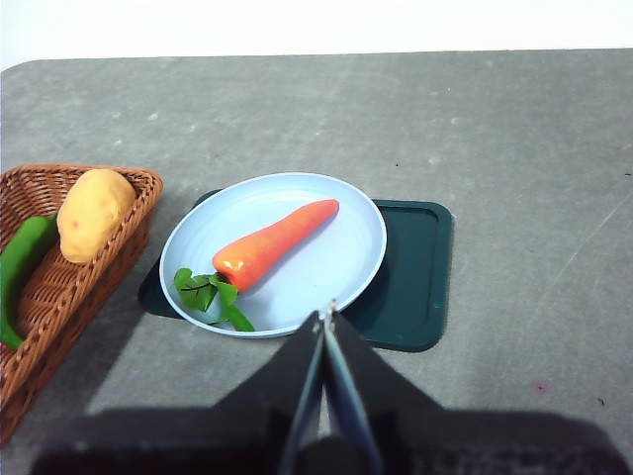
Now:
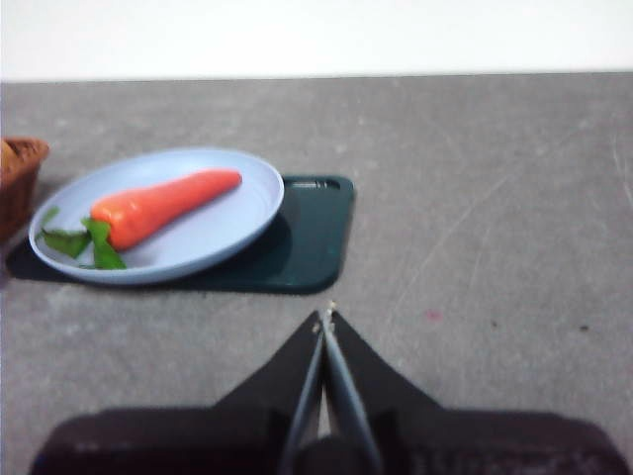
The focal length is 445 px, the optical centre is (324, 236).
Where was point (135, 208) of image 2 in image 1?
[250, 257]
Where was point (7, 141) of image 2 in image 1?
[122, 172]
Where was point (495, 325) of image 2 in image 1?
[603, 403]
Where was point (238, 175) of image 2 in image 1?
[336, 207]
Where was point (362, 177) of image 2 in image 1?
[459, 201]
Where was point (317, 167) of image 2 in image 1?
[411, 186]
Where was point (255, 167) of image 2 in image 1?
[352, 197]
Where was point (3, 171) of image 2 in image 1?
[128, 214]
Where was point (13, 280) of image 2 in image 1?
[147, 315]
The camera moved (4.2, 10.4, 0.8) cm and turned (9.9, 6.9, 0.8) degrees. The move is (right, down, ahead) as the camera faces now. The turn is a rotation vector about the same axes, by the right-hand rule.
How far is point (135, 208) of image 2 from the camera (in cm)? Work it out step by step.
Match in image 1: (250, 257)
Lens distortion: small
Without the rotation = (250, 257) rotated by (-9.9, -6.9, -0.8) degrees = (192, 339)
Parallax in y = 339 - 208 = 131 px
Pixels from centre = 339 - 236 = 103 px
Depth = (focal length × move down - pixels from centre × move ahead) / parallax = (445 × 10.4 - 103 × 0.8) / 131 = (4628 - 82.4) / 131 = 4545.6 / 131 = 34.7 cm
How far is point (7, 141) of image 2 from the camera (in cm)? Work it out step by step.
Match in image 1: (122, 172)
Lens distortion: small
Without the rotation = (122, 172) rotated by (-9.9, -6.9, -0.8) degrees = (55, 251)
Parallax in y = 251 - 141 = 110 px
Pixels from centre = 251 - 236 = 15 px
Depth = (focal length × move down - pixels from centre × move ahead) / parallax = (445 × 10.4 - 15 × 0.8) / 110 = (4628 - 12) / 110 = 4616 / 110 = 42.0 cm
